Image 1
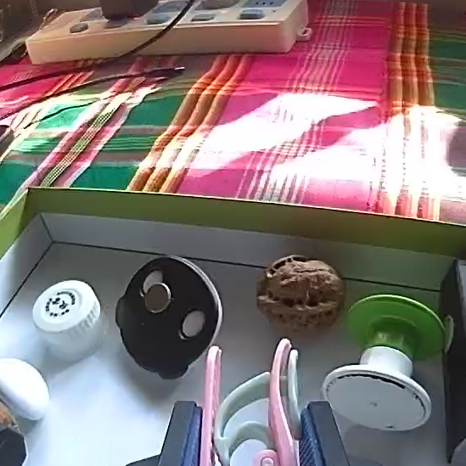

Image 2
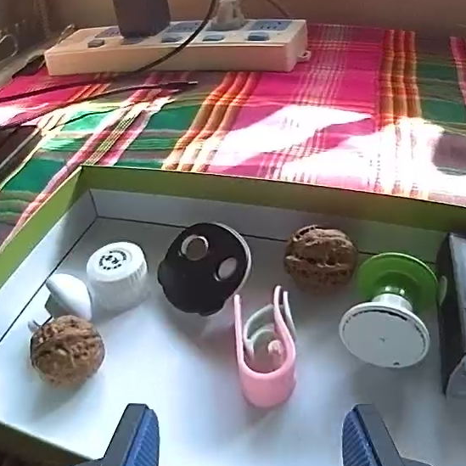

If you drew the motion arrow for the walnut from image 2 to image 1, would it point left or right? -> right
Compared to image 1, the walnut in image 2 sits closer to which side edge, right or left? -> left
